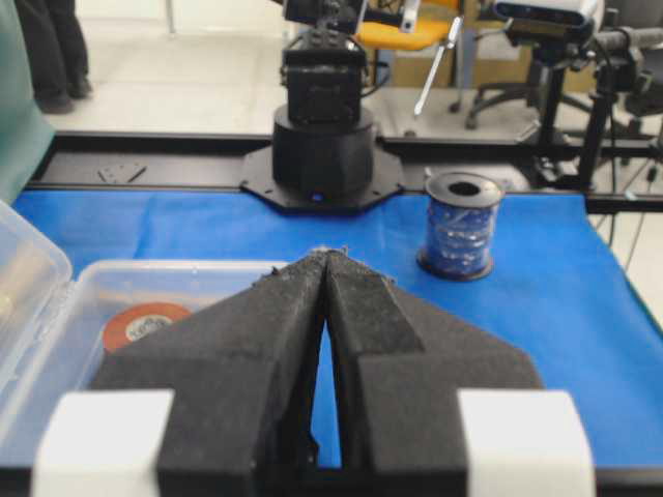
Which of the spot at x=327, y=61 and the spot at x=40, y=34 is at the front, depth-wise? Answer in a sentence.
The spot at x=327, y=61 is the nearer one.
checking depth order, the spot at x=88, y=87 or the spot at x=28, y=110 nearer the camera? Answer in a sentence.
The closer one is the spot at x=28, y=110.
How much distance separates the camera from the spot at x=51, y=42? Answer in a sentence.
The depth is 275.1 cm.
What is the depth value of the spot at x=462, y=278? Tell me briefly.
62.9 cm from the camera.
In this picture, how far from the camera is the spot at x=633, y=163? Tell me briefly.
89.9 cm.
Find the real distance, not the image one, between the spot at x=28, y=110 and the spot at x=633, y=163. Tell me briefly.
Best guess: 78.9 cm.
